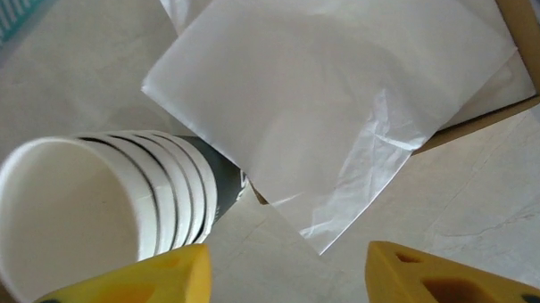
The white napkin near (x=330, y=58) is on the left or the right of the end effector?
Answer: right
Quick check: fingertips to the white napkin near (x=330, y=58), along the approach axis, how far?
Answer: roughly 0.195 m
